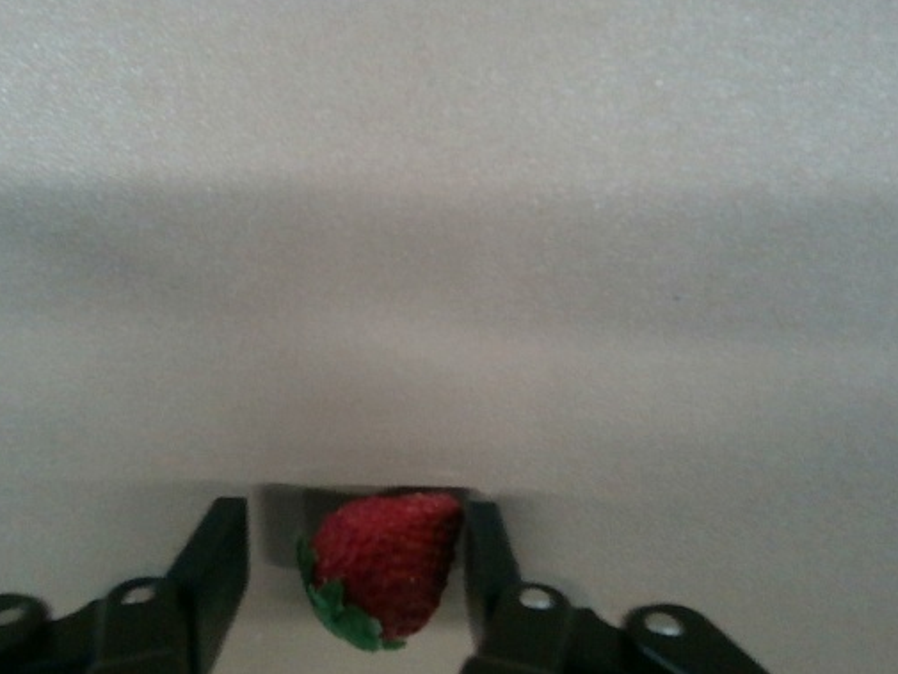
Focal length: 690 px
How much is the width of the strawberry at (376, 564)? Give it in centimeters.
3.0 cm
